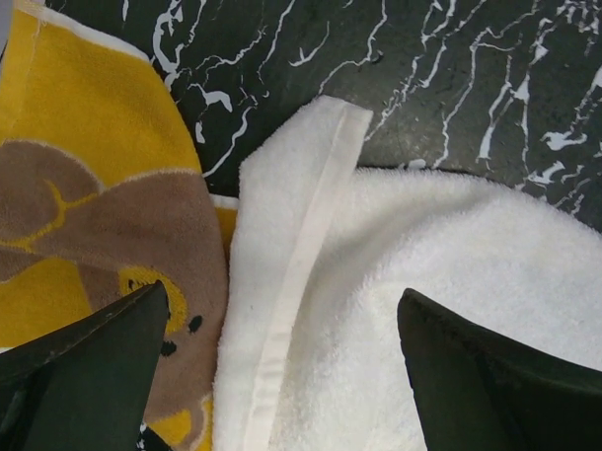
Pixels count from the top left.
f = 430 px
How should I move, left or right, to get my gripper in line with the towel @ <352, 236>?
right
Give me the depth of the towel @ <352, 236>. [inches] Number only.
9.3
